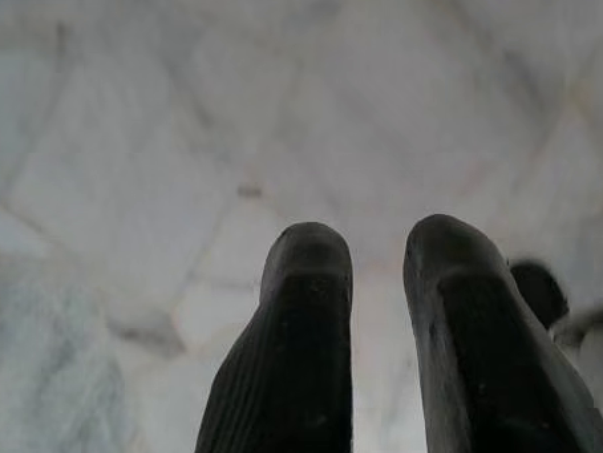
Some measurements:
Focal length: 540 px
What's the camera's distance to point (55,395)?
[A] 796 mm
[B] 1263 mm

[A] 796 mm

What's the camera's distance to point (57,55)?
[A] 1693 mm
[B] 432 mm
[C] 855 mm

[C] 855 mm

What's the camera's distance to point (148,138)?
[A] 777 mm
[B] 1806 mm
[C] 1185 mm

[A] 777 mm

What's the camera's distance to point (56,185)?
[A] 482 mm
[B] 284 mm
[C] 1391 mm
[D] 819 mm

[D] 819 mm

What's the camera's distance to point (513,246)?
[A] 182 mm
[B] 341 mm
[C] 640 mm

[C] 640 mm

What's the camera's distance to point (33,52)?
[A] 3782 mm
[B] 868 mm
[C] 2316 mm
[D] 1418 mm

[B] 868 mm

